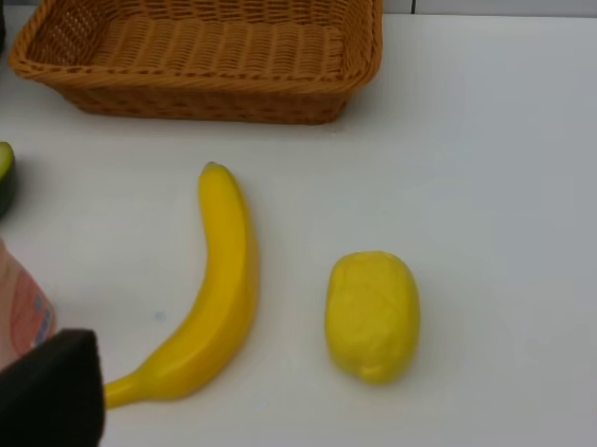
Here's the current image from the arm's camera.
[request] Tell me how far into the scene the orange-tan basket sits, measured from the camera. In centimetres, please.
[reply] 63.1
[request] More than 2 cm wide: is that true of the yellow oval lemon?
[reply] Yes
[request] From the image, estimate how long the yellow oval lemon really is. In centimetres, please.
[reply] 7.8
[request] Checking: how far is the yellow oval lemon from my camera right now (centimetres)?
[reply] 37.5
